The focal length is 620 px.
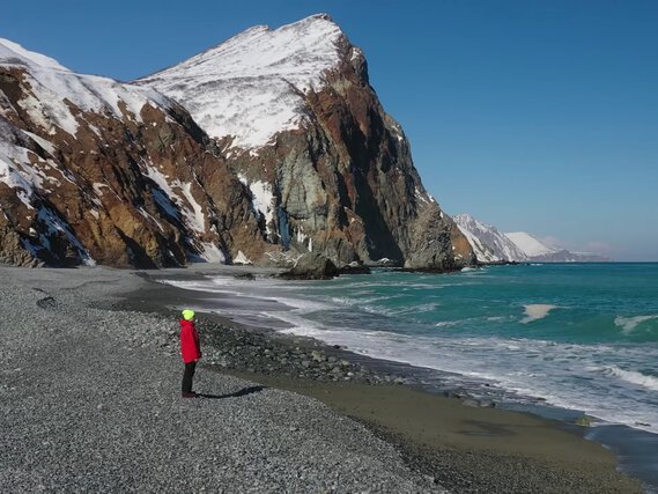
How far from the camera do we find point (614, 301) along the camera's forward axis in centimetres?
4734

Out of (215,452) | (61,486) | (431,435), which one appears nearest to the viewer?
(61,486)

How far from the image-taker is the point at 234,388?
490 inches

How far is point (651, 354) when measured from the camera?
21281mm

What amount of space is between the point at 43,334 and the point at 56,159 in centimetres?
5424

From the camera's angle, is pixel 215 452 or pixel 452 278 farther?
pixel 452 278

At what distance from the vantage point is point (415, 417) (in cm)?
1176

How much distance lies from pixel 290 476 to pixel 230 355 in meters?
9.46

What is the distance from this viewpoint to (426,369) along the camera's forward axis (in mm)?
17242

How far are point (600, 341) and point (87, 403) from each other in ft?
69.5

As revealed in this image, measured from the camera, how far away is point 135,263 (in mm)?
61184

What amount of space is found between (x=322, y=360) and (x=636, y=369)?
9127 mm

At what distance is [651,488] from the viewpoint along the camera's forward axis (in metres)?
8.42

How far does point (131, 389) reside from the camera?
36.8 feet

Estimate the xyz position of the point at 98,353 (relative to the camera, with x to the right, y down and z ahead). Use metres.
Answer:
(-5.31, 2.46, 14.28)

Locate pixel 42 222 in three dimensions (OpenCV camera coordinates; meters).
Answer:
(-24.16, -2.04, 52.11)

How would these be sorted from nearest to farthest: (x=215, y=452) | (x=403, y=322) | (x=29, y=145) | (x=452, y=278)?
1. (x=215, y=452)
2. (x=403, y=322)
3. (x=29, y=145)
4. (x=452, y=278)

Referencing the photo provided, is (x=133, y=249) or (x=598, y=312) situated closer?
(x=598, y=312)

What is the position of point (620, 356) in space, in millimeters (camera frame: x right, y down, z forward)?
(9676, 3650, 20707)

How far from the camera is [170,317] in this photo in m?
22.8

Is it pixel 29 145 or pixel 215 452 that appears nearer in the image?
pixel 215 452

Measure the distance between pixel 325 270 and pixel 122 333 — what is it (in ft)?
174

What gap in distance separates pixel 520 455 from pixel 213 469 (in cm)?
495
